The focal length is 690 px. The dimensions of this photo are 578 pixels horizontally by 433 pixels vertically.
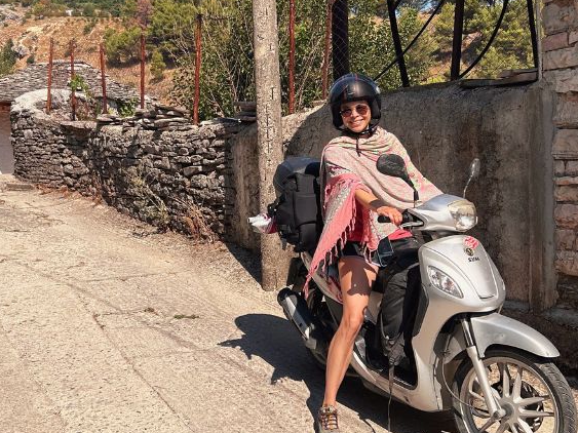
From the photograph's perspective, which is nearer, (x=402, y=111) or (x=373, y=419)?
(x=373, y=419)

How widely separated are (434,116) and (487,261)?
230 centimetres

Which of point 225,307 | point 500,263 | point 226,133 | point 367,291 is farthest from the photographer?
point 226,133

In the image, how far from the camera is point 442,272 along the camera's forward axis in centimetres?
320

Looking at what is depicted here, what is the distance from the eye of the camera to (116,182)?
38.9 feet

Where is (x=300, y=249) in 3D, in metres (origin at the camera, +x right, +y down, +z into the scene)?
(0.07, 0.19, 4.02)

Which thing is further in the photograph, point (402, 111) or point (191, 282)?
point (191, 282)

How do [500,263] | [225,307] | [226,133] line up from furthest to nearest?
[226,133] > [225,307] > [500,263]

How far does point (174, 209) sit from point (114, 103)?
1128 centimetres

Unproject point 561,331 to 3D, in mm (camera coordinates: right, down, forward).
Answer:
(1759, 741, 4509)

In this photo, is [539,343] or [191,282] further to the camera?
[191,282]

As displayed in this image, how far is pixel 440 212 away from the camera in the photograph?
127 inches

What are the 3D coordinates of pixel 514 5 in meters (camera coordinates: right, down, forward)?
(7.33, -6.84, 21.77)

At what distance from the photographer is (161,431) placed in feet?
11.8

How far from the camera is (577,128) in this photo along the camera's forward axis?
14.6ft

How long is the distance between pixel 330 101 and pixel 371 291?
106cm

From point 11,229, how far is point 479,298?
8.73 m

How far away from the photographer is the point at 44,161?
15910 millimetres

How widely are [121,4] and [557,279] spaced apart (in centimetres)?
5969

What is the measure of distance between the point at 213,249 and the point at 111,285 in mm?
1812

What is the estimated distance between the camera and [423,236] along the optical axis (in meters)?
3.39

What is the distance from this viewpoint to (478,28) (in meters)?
24.4

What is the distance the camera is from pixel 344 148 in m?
3.64
